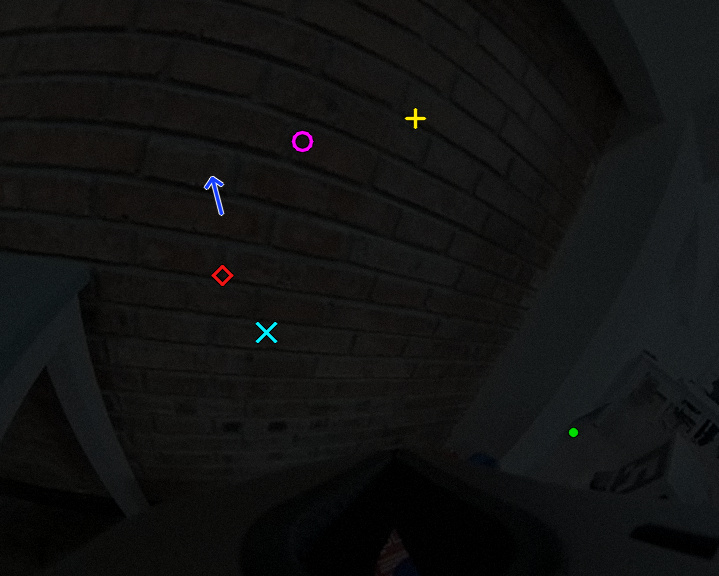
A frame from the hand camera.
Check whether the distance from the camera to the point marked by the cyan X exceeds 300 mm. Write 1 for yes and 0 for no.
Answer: 1
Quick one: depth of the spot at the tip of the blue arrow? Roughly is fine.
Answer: The depth is 322 mm.
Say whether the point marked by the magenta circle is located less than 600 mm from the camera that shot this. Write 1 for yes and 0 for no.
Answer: 1
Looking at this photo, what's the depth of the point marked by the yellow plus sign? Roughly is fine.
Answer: The camera is 366 mm from the point marked by the yellow plus sign.
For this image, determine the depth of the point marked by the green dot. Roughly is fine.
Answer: I'd estimate 1656 mm.
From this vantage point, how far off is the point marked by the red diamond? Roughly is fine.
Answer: 376 mm or so.
